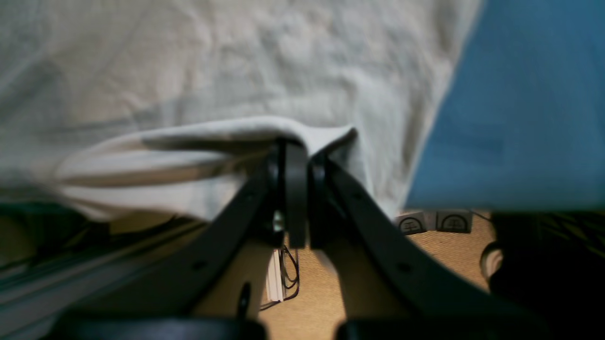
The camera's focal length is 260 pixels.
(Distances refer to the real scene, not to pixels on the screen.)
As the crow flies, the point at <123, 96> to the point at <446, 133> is 20 cm.
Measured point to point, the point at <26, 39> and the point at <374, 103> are 25 cm apart.
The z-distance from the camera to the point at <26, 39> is 19 cm.
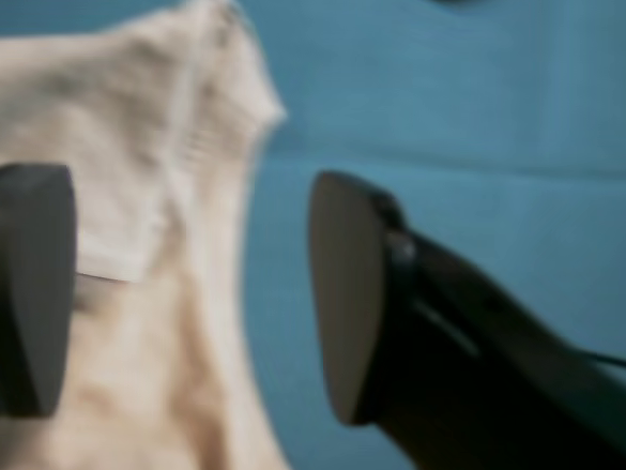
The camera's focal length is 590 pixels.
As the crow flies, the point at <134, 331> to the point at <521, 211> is 16 cm.
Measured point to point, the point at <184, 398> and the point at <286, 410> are 4 cm apart.
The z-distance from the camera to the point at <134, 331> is 20 cm.
